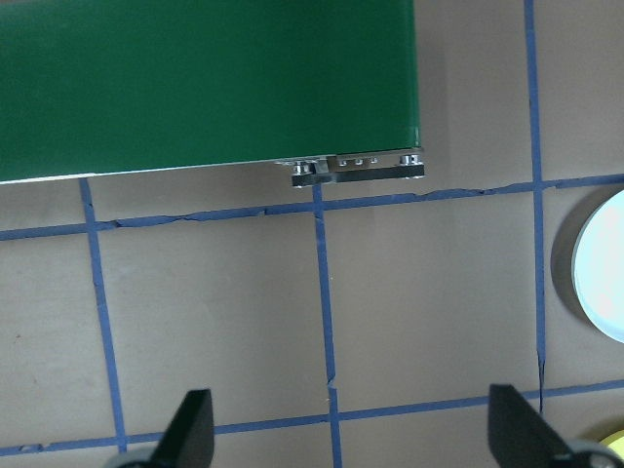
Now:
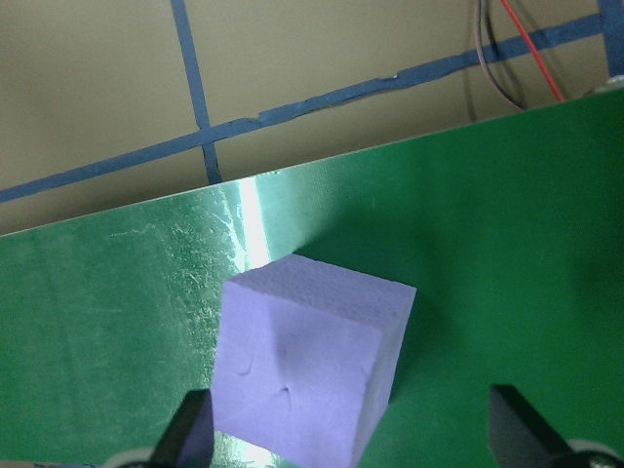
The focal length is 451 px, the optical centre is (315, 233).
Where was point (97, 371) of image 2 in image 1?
out of view
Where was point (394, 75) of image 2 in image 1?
out of view
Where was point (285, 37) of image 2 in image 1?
out of view
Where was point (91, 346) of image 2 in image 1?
out of view
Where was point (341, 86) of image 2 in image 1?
out of view
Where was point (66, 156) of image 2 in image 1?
out of view
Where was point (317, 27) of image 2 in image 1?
out of view
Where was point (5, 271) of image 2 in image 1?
out of view
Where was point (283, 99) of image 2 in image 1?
out of view
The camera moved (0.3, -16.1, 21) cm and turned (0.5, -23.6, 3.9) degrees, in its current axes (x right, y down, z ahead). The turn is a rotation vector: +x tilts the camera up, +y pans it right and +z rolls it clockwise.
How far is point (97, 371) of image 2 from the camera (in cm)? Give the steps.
Same point in image 1: out of view, so can't triangulate
Depth by eye ~ 26.2 cm
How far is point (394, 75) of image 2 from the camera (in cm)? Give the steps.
Same point in image 1: out of view, so can't triangulate
Depth by eye ~ 25.4 cm
